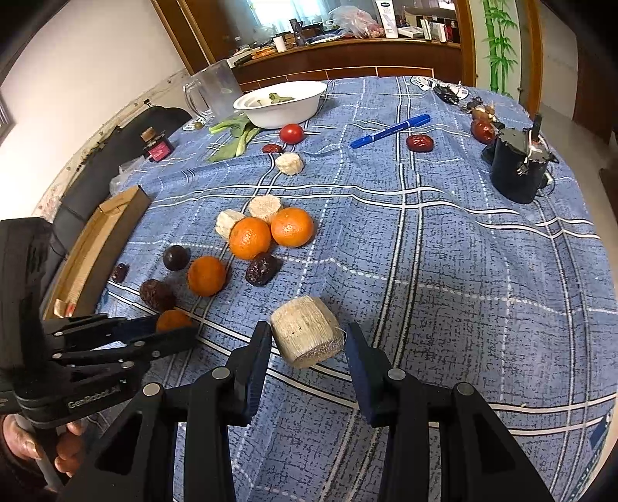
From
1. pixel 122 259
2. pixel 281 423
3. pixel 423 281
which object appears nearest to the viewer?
pixel 281 423

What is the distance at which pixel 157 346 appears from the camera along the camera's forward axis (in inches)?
5.06

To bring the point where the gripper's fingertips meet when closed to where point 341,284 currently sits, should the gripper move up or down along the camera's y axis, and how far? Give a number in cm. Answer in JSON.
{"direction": "up", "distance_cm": 2.4}

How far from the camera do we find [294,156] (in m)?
0.25

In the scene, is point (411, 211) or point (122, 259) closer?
point (411, 211)

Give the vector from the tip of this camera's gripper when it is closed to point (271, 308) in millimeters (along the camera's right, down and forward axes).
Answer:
(-25, -6, 39)

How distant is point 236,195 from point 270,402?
21.8cm

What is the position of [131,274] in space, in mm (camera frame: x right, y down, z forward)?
(-222, 10, 245)

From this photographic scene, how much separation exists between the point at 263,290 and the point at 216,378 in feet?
0.36

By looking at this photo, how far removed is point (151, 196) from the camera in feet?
1.15

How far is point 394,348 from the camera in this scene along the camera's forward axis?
130mm

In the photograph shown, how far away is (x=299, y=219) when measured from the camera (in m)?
0.18

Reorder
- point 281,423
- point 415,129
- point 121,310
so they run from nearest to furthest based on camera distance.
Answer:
point 281,423, point 121,310, point 415,129

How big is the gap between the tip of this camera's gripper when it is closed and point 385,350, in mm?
49

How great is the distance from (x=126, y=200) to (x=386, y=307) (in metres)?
0.47

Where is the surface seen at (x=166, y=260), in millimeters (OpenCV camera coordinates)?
(-141, -6, 213)

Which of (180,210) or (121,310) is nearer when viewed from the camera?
(121,310)

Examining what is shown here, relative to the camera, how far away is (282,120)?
304 millimetres

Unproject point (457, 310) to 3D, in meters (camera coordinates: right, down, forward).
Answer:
(0.097, 0.028, 0.128)

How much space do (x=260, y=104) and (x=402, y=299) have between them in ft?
1.29

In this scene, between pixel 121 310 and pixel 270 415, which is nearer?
pixel 270 415

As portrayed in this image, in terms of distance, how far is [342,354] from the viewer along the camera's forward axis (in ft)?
0.45

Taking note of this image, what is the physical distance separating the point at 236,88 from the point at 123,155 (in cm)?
105.8

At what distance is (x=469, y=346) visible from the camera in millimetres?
113

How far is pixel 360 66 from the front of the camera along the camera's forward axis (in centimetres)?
60.6

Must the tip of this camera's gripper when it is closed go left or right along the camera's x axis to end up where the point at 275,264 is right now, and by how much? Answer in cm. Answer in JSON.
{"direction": "left", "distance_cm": 2.4}

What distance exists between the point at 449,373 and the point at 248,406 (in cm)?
11.3
